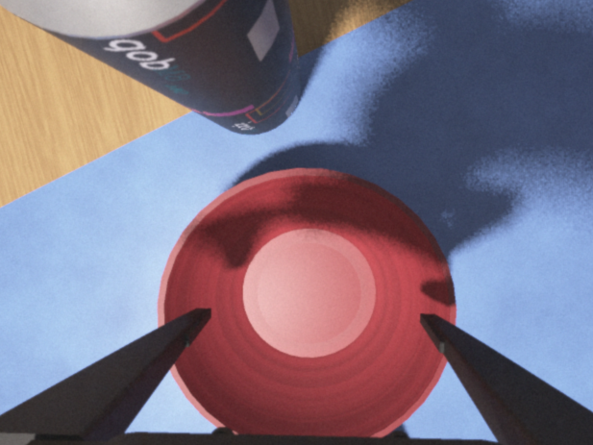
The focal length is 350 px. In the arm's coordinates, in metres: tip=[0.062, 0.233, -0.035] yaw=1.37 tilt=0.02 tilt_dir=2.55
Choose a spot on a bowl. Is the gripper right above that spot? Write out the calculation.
Bowl: at (308, 307)
Where the gripper would land: (316, 287)
Gap right in the picture ≈ -0.004 m
Gap up in the picture ≈ -0.011 m
Picture right, in the arm's axes = (cos(yaw), sin(yaw)) = (cos(1.37), sin(1.37)) = (0.199, 0.980)
Picture up, in the arm's axes = (-sin(yaw), cos(yaw)) = (-0.980, 0.199)
Move = gap right * picture right + gap up * picture up = -0.004 * (0.199, 0.980) + (-0.011) * (-0.980, 0.199) = (0.010, -0.006) m
New position = tip + move = (0.062, 0.233) + (0.010, -0.006) = (0.072, 0.227) m
Length of the move = sqrt(0.010^2 + (-0.006)^2) = 0.012 m
Lined up (within 0.02 m)? 0.012 < 0.02, so yes
